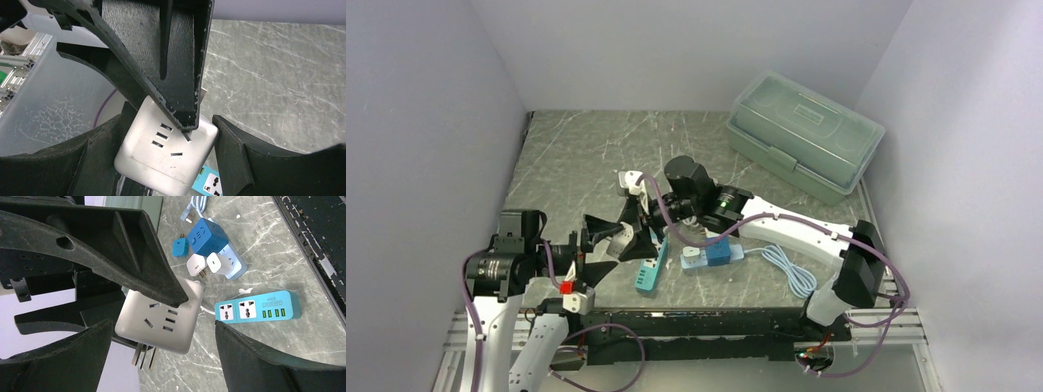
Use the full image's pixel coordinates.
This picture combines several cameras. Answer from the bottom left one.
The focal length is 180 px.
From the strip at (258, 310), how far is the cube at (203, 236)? approx. 184 mm
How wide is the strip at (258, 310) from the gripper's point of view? approx. 48 mm
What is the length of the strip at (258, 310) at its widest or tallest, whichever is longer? approx. 159 mm
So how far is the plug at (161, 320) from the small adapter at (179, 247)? approx. 456 mm
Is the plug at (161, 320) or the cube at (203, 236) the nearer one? the plug
